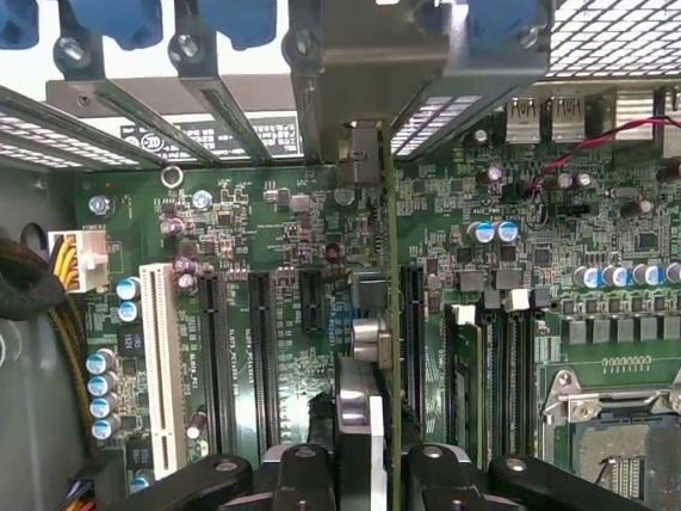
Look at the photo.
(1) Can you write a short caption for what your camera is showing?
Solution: Gripper working inside an open computer
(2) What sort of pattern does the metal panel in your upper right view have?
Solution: It has a grid of many small holes, like a mesh.
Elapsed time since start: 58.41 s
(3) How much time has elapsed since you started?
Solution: 58.41 s
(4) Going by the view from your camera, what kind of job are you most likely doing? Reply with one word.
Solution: Assembly
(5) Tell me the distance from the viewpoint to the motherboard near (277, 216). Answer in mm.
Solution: Approximately 194 mm
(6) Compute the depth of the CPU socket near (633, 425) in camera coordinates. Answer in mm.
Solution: Approximately 203 mm
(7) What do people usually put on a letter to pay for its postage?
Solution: A stamp
